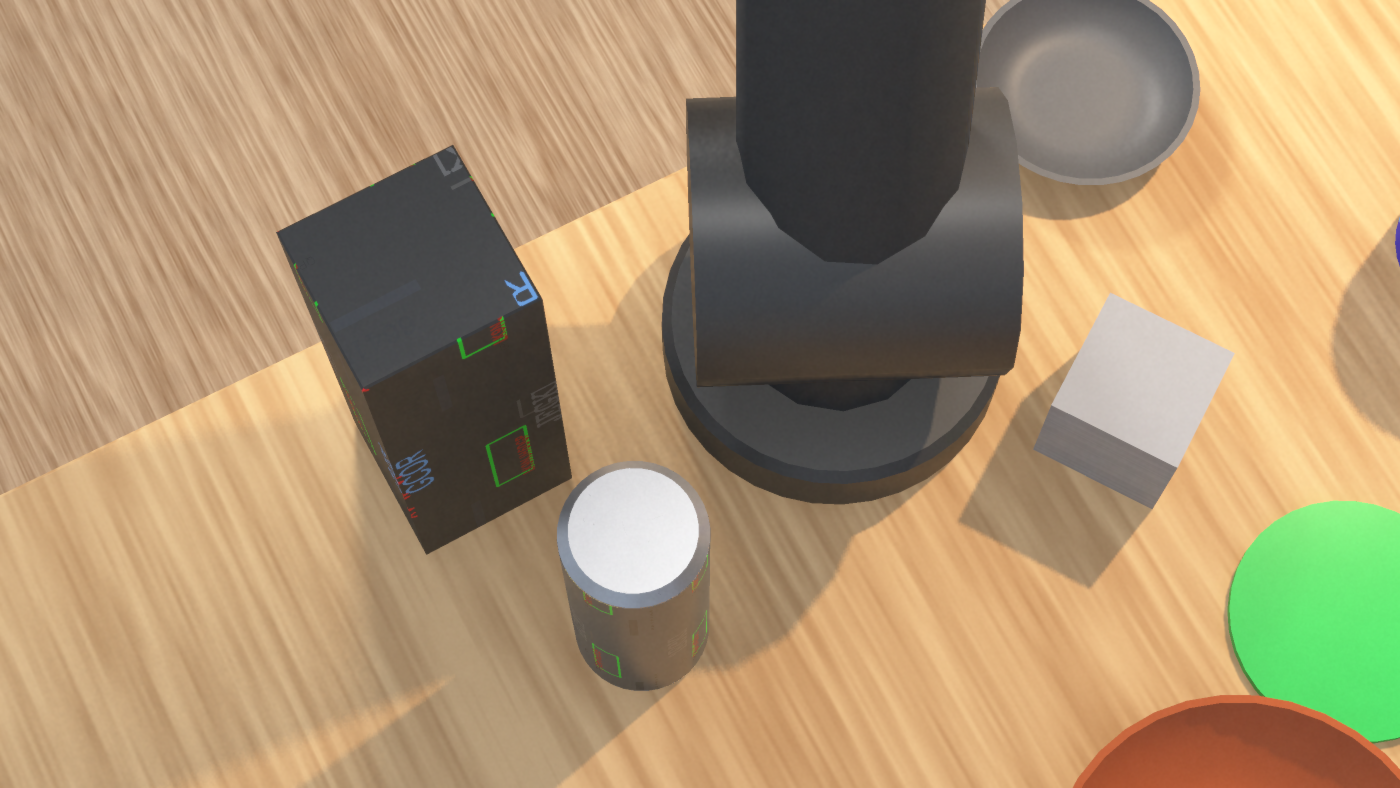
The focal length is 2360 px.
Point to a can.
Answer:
[637,573]

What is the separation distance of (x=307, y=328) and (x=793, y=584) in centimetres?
84.9

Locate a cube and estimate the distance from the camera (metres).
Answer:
(1132, 400), 0.913 metres

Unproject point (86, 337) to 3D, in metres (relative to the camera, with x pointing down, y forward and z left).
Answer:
(-0.041, 1.717, 0.446)

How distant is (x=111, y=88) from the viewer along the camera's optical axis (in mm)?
1786

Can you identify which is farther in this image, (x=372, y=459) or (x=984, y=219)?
(x=372, y=459)

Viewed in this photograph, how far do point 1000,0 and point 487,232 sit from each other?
1097 mm

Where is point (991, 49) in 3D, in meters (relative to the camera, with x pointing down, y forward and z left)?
(-0.147, 1.010, -0.125)

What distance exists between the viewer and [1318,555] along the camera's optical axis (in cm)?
94.3

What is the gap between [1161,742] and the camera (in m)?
0.900

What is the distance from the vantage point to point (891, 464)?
92.4cm

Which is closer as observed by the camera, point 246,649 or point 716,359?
point 716,359

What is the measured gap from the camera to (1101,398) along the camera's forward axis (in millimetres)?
913

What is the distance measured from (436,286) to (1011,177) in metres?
0.205

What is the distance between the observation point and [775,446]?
926 mm

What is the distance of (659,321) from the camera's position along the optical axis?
982 millimetres

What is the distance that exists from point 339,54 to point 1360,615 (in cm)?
107.1

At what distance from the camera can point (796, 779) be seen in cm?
91.6

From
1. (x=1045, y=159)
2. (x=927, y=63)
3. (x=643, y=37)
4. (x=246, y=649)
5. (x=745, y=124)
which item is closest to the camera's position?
(x=927, y=63)
